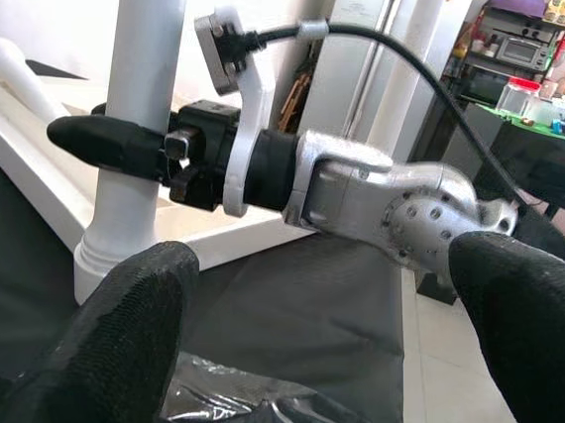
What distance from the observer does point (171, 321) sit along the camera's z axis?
8.4 cm

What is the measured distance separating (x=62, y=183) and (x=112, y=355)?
35.3 centimetres

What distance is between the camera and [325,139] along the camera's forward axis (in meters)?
0.235

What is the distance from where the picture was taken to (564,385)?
2.45 inches

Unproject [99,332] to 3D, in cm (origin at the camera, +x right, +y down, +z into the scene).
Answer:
(-2.9, 1.9, 6.5)

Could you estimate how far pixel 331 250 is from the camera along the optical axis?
44.9 centimetres

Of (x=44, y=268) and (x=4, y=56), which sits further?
(x=4, y=56)

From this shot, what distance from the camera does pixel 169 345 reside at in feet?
0.273

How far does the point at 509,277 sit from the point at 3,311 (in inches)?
11.24

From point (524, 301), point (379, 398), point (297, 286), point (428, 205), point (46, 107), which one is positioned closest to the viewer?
point (524, 301)

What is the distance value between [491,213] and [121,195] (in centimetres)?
21.9

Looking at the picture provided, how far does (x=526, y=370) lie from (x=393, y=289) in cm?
34.5

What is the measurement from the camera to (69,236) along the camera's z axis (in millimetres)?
314

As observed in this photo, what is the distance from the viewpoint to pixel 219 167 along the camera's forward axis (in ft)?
0.774

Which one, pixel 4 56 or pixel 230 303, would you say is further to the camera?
pixel 4 56

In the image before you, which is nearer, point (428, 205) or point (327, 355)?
point (428, 205)

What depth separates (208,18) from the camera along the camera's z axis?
0.693 ft

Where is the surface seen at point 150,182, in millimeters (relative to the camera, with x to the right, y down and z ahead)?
(-82, -18, 254)

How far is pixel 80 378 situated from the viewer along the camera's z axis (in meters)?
0.059

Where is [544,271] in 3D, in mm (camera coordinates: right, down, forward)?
(47, 11, 71)

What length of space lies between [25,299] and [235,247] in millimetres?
161

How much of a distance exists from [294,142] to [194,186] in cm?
6.4

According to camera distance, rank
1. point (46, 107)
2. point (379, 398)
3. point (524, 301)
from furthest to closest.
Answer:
1. point (46, 107)
2. point (379, 398)
3. point (524, 301)
